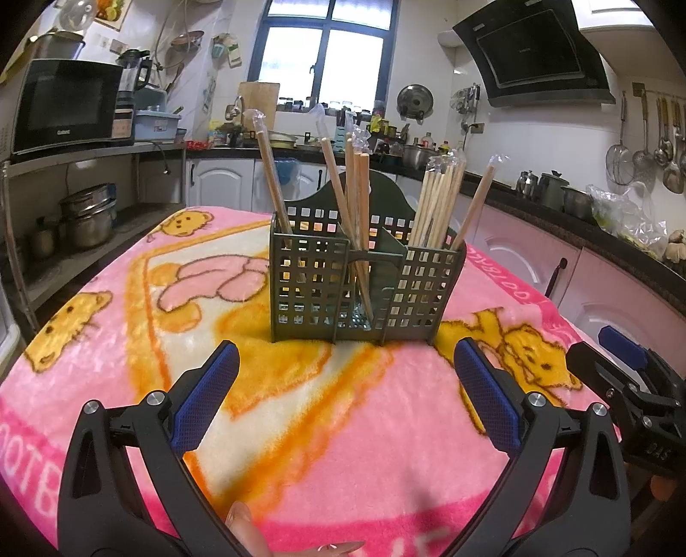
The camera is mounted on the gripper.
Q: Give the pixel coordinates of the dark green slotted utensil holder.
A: <365, 287>
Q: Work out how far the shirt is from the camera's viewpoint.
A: I don't see the shirt anywhere in the frame.
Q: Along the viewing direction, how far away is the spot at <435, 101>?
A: The spot at <435, 101> sits about 5.7 ft away.
